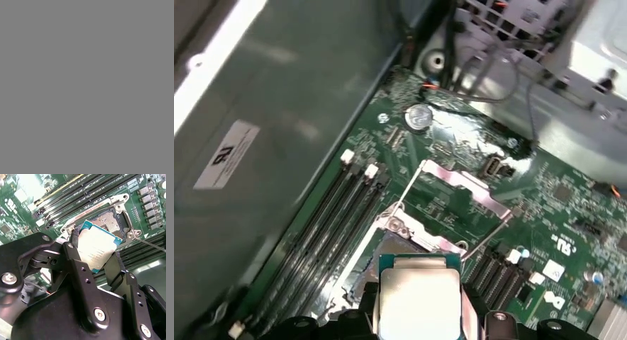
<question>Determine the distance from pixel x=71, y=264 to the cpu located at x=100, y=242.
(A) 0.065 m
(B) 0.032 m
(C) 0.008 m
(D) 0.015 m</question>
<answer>(A) 0.065 m</answer>
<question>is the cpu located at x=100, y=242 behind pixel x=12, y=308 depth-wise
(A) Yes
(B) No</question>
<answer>(A) Yes</answer>
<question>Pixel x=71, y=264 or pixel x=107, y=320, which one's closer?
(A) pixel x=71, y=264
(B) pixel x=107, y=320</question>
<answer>(B) pixel x=107, y=320</answer>
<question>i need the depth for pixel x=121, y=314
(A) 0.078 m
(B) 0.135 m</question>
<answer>(A) 0.078 m</answer>
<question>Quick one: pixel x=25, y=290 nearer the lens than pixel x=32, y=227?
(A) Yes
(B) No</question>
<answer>(B) No</answer>
